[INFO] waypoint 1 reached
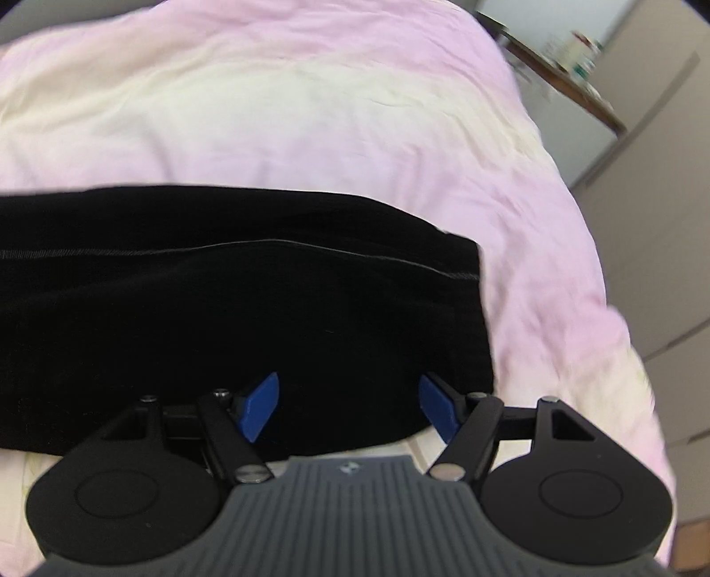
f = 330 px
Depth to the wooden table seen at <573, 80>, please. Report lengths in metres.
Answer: About 0.736 m.
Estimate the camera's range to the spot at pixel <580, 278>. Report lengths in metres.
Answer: I'd estimate 0.307 m.
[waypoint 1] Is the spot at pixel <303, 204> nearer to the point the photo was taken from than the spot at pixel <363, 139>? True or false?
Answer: true
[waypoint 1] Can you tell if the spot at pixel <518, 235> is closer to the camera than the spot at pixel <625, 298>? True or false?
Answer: true
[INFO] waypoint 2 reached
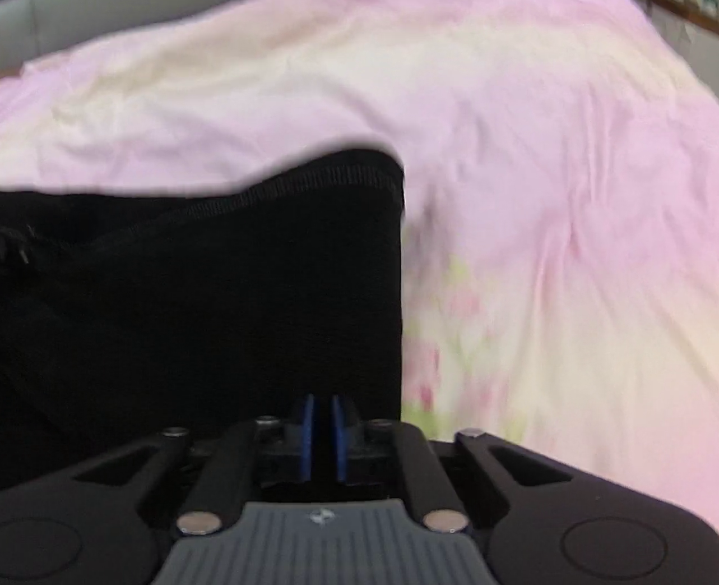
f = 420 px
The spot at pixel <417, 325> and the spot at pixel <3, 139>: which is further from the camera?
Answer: The spot at pixel <3, 139> sits farther back.
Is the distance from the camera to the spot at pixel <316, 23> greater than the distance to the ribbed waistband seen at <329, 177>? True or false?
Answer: true
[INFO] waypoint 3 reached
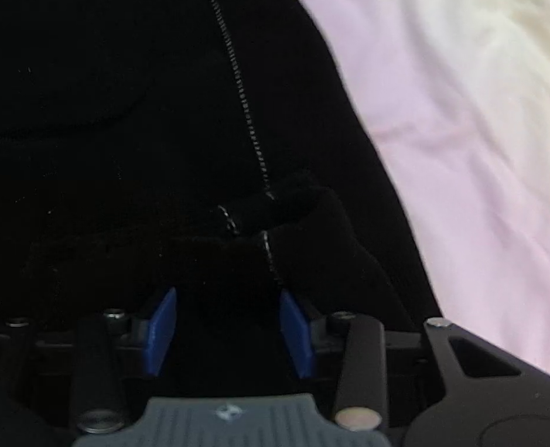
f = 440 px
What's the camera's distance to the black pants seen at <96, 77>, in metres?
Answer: I'd say 0.172 m.
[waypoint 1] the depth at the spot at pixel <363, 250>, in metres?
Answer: Approximately 0.244 m.
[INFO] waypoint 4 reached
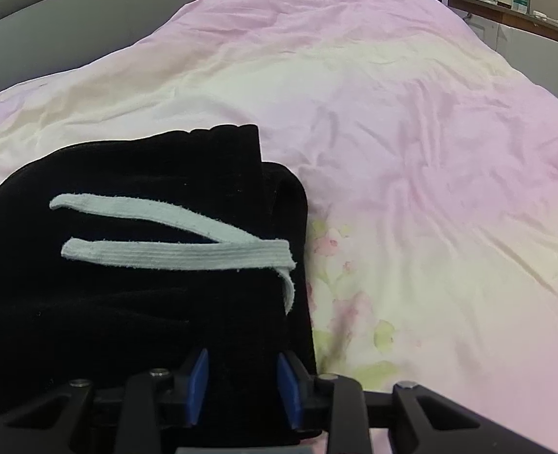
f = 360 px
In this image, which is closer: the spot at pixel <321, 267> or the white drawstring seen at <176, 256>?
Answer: It's the white drawstring seen at <176, 256>.
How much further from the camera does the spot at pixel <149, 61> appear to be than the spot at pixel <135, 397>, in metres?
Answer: The spot at pixel <149, 61> is 0.457 m farther back.
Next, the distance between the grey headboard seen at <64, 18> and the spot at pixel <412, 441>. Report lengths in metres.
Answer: They're about 1.247 m apart.
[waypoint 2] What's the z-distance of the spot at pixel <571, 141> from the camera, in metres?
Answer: About 0.319 m.
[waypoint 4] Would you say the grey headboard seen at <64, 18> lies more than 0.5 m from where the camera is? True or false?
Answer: true
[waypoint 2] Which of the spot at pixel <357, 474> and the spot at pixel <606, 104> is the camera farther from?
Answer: The spot at pixel <606, 104>, by depth.
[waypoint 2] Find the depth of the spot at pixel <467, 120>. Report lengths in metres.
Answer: Roughly 0.346 m.
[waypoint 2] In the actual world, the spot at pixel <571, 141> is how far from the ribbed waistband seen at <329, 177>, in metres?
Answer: Roughly 0.248 m in a straight line.
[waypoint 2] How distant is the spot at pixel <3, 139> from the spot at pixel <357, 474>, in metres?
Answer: It's about 0.757 m.
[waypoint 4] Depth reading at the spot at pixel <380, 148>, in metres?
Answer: 0.346 m.
